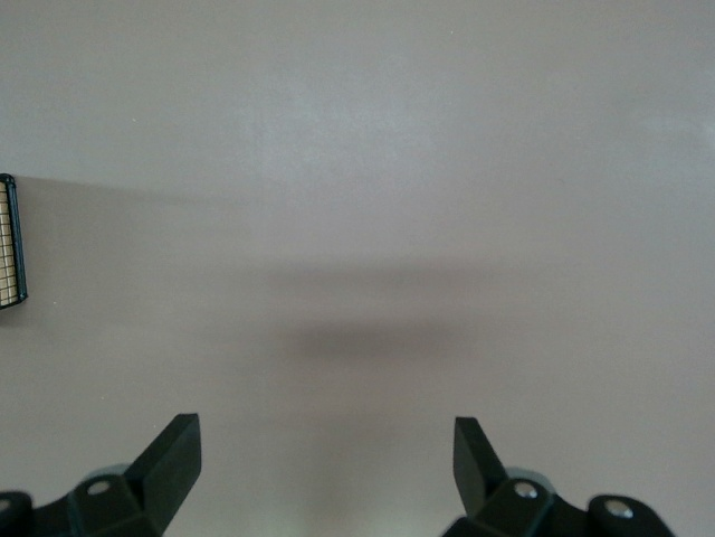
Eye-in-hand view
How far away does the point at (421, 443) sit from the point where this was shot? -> 0.599 metres
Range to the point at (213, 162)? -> 0.525 metres
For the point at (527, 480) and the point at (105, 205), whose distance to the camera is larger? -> The point at (105, 205)
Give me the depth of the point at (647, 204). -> 0.547 metres
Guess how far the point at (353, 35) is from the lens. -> 0.503 metres
